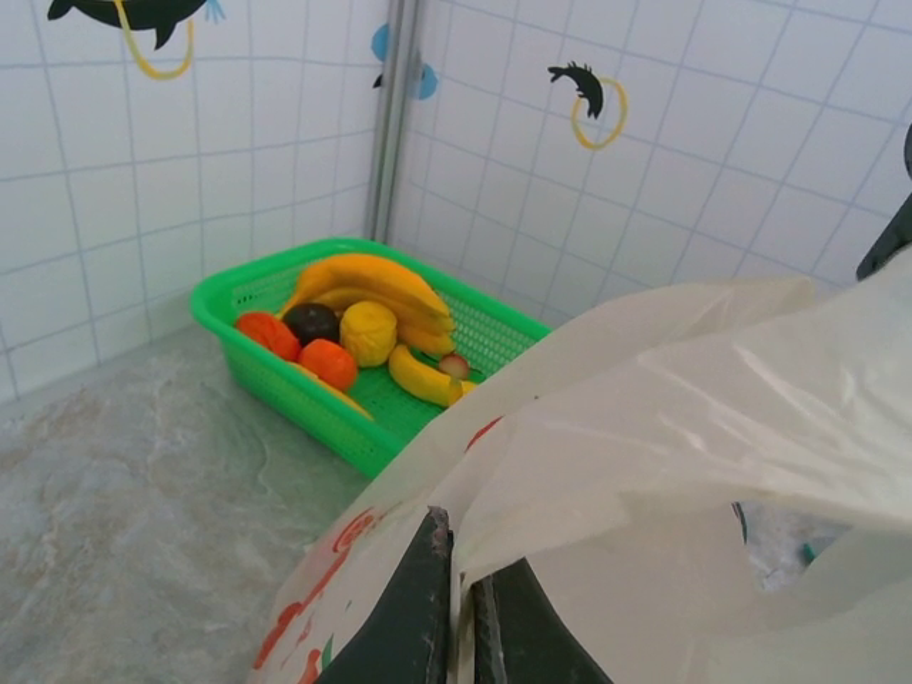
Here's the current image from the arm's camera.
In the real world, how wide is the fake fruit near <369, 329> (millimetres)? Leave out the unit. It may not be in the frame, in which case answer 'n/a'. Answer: 61
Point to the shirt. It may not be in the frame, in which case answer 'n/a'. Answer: n/a
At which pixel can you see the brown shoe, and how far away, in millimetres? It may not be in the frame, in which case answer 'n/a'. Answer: n/a
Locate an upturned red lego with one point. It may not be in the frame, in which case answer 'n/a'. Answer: n/a
